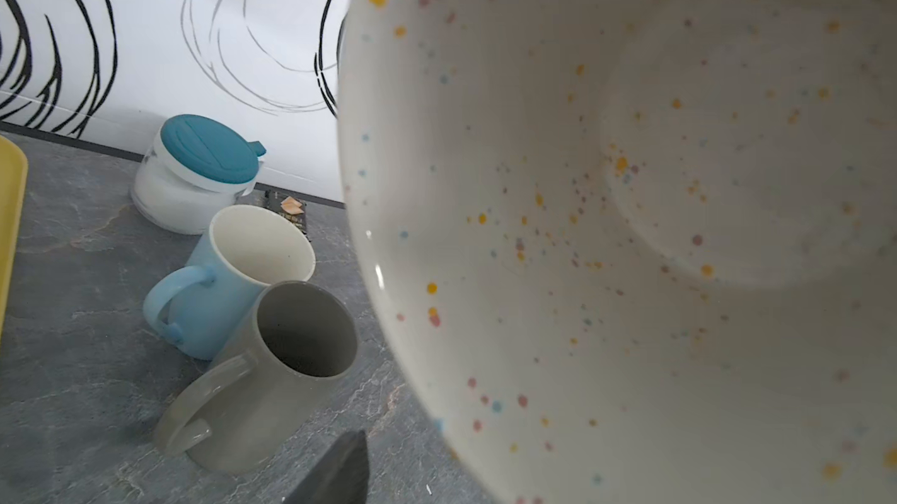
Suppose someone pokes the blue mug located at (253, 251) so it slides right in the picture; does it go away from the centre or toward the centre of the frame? toward the centre
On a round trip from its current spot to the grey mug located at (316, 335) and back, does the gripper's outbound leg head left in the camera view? yes
